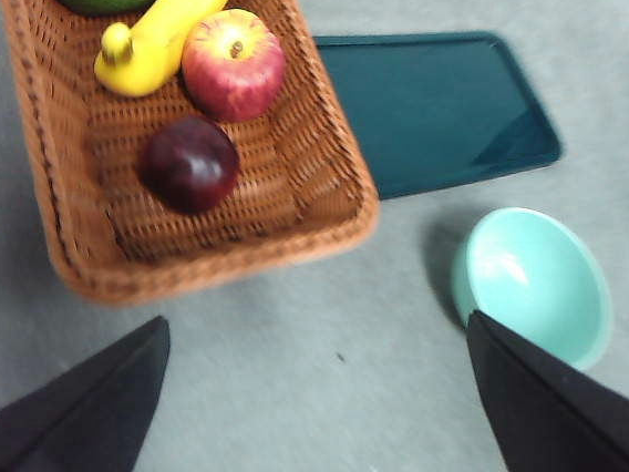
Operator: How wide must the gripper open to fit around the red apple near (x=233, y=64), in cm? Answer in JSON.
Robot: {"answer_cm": 6.9}
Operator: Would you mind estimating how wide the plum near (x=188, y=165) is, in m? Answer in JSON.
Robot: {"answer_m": 0.055}
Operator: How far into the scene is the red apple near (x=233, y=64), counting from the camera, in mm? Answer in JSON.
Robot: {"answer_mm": 327}
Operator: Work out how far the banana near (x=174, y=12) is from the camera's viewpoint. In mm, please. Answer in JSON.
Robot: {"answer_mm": 347}
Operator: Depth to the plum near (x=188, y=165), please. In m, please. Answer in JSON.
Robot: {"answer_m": 0.295}
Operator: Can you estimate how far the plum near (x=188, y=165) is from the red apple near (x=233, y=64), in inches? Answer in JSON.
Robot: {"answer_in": 3.1}
